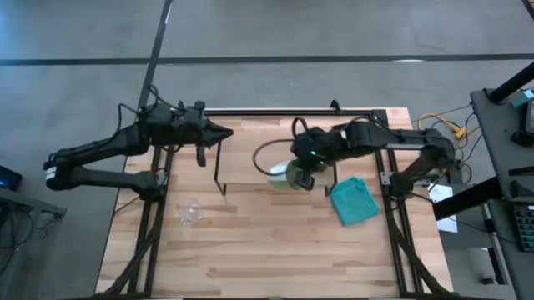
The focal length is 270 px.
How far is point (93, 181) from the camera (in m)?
0.778
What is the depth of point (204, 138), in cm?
69.3
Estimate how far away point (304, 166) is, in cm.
71.9
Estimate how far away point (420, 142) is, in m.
0.603
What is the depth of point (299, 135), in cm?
69.9
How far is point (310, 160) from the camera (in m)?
0.712
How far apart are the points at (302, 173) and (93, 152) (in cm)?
53.2
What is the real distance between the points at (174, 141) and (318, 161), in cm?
37.8
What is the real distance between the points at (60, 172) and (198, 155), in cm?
36.2
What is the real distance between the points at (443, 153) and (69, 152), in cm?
91.8
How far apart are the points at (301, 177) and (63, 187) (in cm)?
63.6
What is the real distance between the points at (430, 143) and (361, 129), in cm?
16.8
